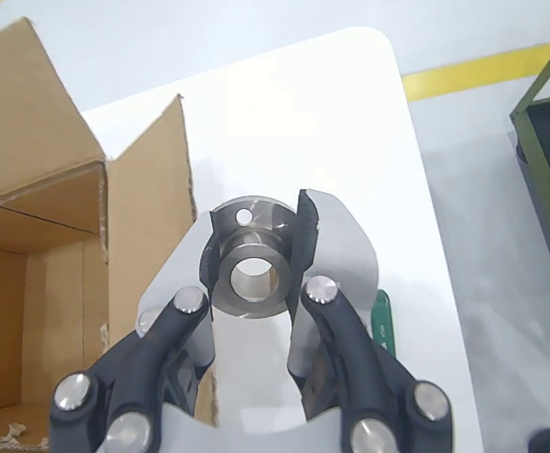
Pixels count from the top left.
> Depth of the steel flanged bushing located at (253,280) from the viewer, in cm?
In this image, the depth of the steel flanged bushing located at (253,280) is roughly 13.6 cm.
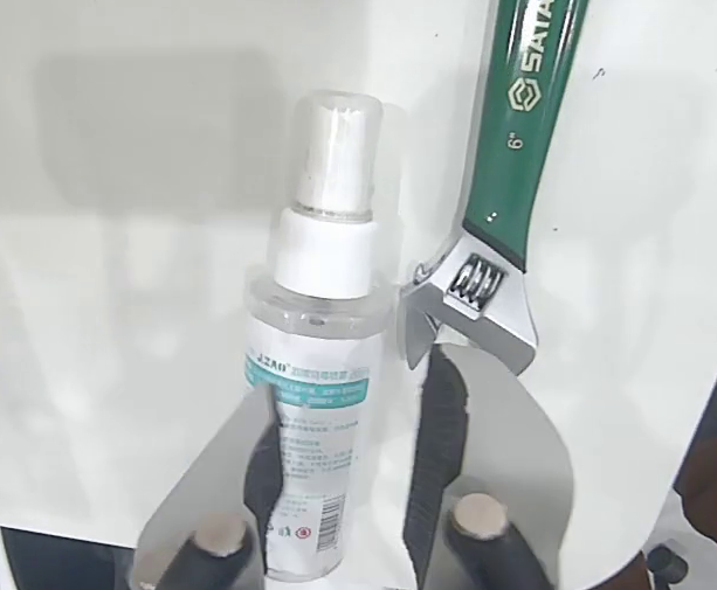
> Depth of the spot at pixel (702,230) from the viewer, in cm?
In this image, the depth of the spot at pixel (702,230) is roughly 15.8 cm.
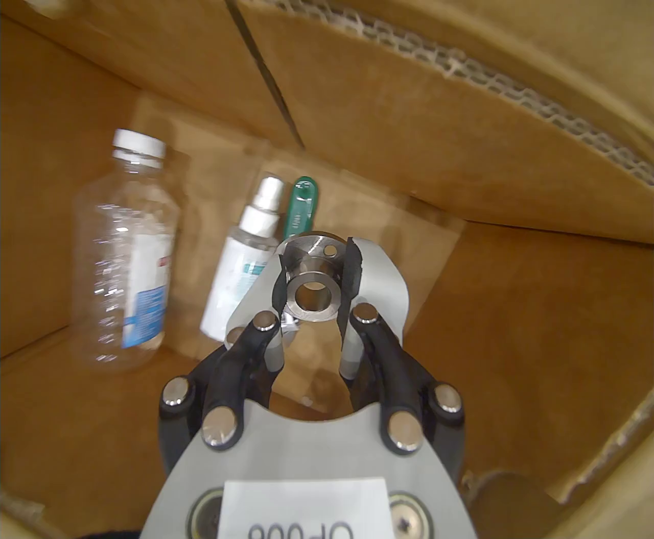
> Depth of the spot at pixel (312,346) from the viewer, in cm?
In this image, the depth of the spot at pixel (312,346) is roughly 23.0 cm.
